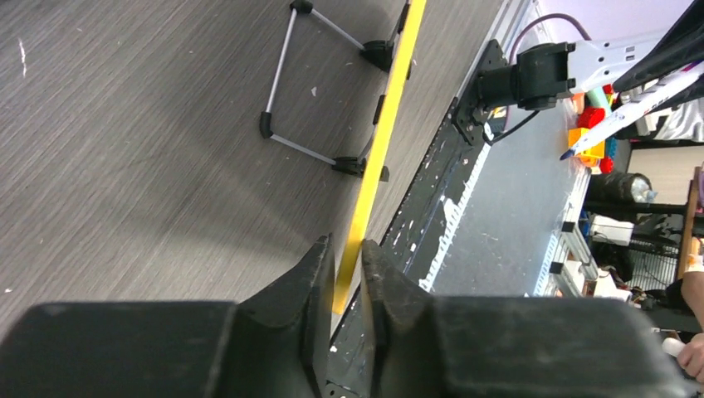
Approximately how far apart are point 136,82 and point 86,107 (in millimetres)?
41

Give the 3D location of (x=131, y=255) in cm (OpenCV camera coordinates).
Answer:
(-17.9, 4.4, 29.0)

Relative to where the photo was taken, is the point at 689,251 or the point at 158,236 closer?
the point at 158,236

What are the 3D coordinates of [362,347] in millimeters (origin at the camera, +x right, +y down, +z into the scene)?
(14, 187, 458)

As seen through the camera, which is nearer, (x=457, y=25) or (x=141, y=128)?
(x=141, y=128)

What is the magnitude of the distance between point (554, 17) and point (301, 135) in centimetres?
64.8

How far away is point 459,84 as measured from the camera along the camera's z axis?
0.577m

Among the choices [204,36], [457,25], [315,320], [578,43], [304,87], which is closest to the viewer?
[315,320]

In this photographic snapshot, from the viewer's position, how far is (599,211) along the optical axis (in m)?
3.162

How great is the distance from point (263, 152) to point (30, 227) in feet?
0.622

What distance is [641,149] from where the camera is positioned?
3.588 m

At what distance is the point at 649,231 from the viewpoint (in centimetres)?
305.3

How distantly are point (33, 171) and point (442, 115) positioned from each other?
0.484 m

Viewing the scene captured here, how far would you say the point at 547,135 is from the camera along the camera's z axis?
79.9 centimetres

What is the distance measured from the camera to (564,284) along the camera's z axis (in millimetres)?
847

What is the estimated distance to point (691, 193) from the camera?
8.543 ft

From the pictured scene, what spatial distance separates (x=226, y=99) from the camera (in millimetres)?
335
